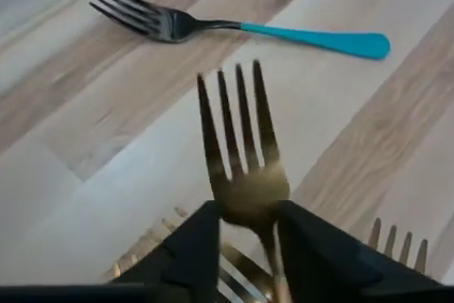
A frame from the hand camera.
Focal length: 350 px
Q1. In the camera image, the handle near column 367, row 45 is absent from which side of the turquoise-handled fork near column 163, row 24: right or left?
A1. left

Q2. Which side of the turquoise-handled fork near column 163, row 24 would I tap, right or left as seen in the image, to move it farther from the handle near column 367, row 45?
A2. right

